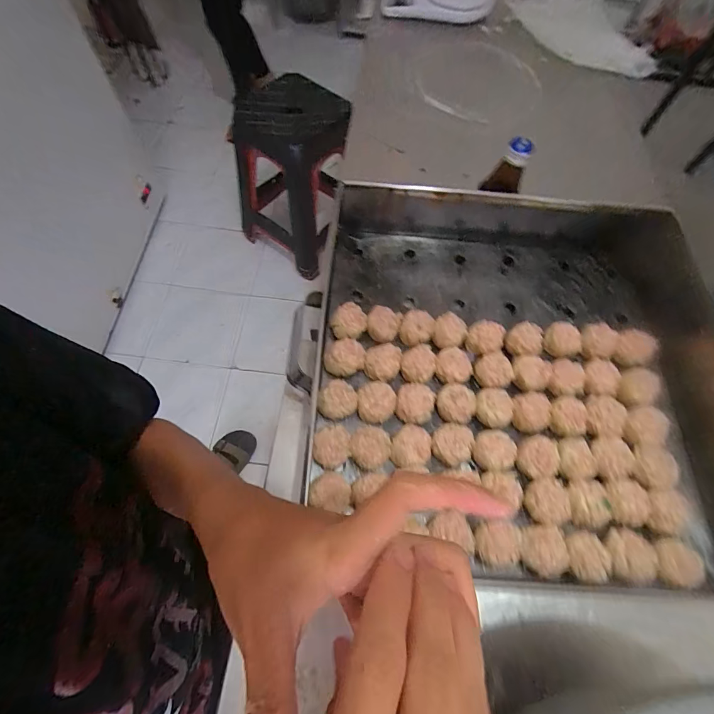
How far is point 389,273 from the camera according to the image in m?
0.487

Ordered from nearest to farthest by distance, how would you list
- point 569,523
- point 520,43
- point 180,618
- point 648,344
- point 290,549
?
point 290,549 → point 180,618 → point 569,523 → point 648,344 → point 520,43

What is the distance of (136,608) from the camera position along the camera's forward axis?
0.284 m

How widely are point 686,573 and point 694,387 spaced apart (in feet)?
0.626

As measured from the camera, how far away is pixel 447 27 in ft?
2.383

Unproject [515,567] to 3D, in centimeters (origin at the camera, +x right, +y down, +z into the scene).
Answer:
(13.7, 18.1, 32.7)

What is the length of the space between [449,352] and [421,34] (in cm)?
69.7

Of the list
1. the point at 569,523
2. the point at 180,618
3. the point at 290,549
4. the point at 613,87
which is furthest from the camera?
the point at 613,87

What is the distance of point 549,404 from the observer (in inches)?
15.67

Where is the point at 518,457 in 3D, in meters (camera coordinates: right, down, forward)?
(0.160, 0.100, 0.375)

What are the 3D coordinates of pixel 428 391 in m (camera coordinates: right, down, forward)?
(0.076, 0.035, 0.396)

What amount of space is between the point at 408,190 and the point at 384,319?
0.145 meters

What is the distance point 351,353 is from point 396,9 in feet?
2.154

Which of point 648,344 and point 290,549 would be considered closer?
point 290,549

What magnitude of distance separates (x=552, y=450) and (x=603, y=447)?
5.9cm

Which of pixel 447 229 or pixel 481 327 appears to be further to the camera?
pixel 447 229

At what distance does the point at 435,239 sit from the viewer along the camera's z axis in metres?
0.487

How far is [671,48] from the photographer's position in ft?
5.825

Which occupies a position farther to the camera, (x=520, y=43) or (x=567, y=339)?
(x=520, y=43)

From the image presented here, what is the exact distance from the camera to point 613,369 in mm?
413

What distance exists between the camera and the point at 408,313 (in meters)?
0.431

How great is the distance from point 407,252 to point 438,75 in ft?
1.816

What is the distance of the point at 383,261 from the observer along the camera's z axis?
0.503 metres
